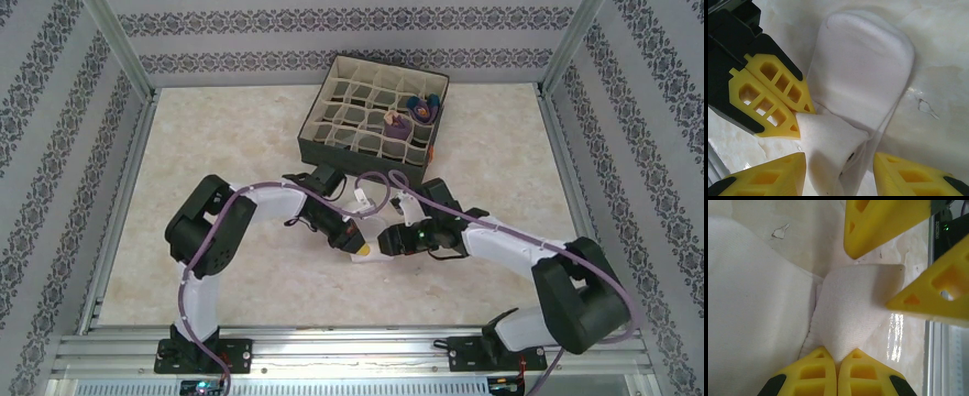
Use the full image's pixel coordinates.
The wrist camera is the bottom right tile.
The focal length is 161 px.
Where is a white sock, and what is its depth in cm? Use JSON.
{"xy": [851, 310], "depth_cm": 8.2}
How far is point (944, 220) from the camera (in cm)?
31.3
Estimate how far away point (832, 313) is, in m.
0.085
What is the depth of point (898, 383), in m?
0.058
